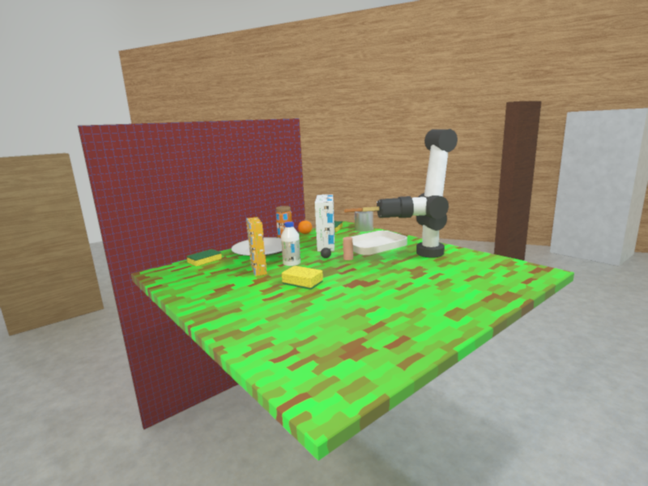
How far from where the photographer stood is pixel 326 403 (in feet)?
2.21

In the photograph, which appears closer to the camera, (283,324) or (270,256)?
(283,324)

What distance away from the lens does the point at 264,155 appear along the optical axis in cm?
197.0

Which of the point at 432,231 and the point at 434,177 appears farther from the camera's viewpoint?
the point at 432,231

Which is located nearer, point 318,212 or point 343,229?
point 318,212

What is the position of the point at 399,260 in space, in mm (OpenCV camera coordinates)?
(260, 60, 1351)

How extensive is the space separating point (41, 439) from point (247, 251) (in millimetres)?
1367

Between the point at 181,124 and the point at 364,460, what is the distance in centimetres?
160.6

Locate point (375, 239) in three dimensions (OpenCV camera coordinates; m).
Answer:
(0.209, -0.015, 1.598)

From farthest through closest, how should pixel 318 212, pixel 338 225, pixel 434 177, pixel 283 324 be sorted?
pixel 338 225 > pixel 318 212 > pixel 434 177 > pixel 283 324

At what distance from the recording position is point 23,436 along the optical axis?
1.83m

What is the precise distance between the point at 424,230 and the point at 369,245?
0.768 feet

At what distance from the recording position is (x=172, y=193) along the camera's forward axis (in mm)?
1716

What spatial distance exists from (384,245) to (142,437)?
4.642 ft

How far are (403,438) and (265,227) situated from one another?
1.19m

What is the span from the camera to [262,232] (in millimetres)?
1239

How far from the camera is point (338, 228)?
5.777 ft

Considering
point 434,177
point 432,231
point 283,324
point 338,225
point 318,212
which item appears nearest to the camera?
point 283,324

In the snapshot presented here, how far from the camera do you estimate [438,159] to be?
126.2 cm

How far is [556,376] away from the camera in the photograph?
6.837 feet

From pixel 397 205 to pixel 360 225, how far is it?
50.6 centimetres

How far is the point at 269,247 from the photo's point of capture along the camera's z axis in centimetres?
155.4

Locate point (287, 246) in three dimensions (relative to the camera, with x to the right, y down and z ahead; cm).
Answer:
(-12.5, 1.2, 133.2)
